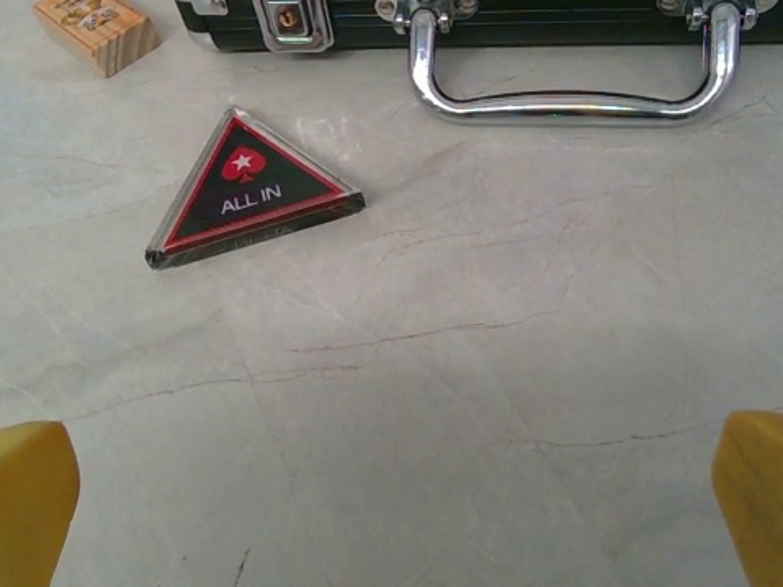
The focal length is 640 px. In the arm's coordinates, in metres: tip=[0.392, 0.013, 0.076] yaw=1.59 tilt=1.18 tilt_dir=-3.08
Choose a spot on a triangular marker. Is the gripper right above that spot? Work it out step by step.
Triangular marker: at (254, 188)
Where the gripper would land: (426, 561)
Gap right in the image ≈ -0.050 m
Gap up in the image ≈ 0.108 m
Image right, in the arm's axes = (cos(yaw), sin(yaw)) = (cos(1.59), sin(1.59)) = (-0.019, 1.000)
Image up, in the arm's axes = (-sin(yaw), cos(yaw)) = (-1.000, -0.019)
Move = gap right × image right + gap up × image up = -0.050 × (-0.019, 1.000) + 0.108 × (-1.000, -0.019) = (-0.107, -0.052) m
New position = tip + move = (0.392, 0.013) + (-0.107, -0.052) = (0.285, -0.039) m
Distance to move = √((-0.107)² + (-0.052)²) = 0.119 m
Lined up (within 0.02 m)? 0.119 ≥ 0.02, so no
